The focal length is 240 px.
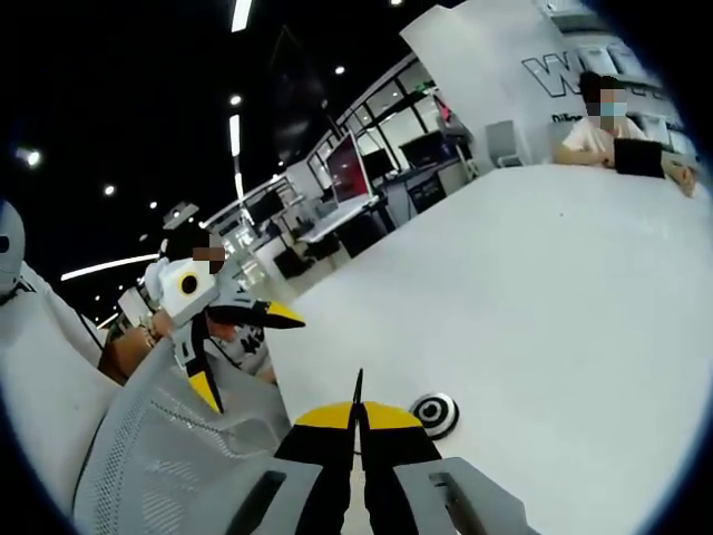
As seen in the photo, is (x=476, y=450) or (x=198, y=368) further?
(x=198, y=368)

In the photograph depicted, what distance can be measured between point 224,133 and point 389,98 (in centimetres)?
261.7

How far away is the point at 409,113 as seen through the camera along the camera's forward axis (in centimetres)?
288.8

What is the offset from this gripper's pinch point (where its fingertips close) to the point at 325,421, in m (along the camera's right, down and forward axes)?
(-0.017, -0.009, -0.046)

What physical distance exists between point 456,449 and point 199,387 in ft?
0.779

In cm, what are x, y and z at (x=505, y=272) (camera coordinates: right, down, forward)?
(21.7, -1.8, 30.1)

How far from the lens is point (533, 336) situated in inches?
7.63

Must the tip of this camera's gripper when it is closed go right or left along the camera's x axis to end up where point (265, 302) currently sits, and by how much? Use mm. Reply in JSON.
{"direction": "left", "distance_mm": 120}

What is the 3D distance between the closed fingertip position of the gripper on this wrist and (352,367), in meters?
0.178

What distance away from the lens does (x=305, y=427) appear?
7.4 centimetres

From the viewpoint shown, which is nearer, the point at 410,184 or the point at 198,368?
the point at 198,368

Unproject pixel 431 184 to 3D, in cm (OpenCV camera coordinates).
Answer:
(71.1, -97.6, 207.7)

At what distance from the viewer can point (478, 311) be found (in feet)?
0.887

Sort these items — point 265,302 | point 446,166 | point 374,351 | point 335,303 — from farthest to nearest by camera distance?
1. point 446,166
2. point 335,303
3. point 374,351
4. point 265,302

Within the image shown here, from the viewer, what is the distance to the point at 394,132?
332.9 centimetres

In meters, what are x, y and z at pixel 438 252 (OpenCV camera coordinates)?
(0.163, -0.066, 0.461)

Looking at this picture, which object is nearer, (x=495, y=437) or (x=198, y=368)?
(x=495, y=437)

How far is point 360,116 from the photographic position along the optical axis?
3555mm

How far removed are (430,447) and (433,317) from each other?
25.8cm

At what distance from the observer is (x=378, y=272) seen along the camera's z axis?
0.517m

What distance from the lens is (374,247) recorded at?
2.222 ft

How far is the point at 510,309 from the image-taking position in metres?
0.242

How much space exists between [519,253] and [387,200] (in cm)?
64.1

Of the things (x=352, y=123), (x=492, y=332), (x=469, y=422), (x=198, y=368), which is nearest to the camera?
(x=469, y=422)

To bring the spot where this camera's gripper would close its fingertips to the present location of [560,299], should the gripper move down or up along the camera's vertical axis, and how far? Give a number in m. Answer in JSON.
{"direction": "up", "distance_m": 0.044}

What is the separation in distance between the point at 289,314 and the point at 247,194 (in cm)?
560.0

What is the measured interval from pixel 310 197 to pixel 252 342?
16.873ft
